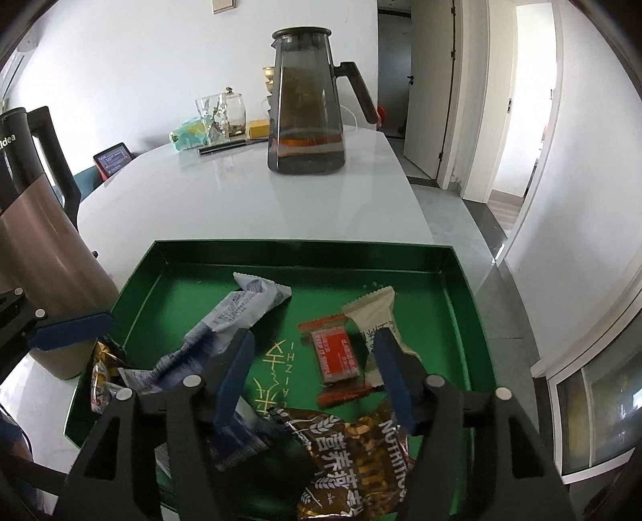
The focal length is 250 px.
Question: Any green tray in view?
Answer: yes

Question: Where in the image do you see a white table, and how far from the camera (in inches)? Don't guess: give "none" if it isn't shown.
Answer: (249,200), 13.1 inches

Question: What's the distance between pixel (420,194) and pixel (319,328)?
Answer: Somewhere around 79.4 inches.

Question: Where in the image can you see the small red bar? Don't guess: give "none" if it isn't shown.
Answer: (335,354)

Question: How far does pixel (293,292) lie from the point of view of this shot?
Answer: It's about 8.2 inches away.

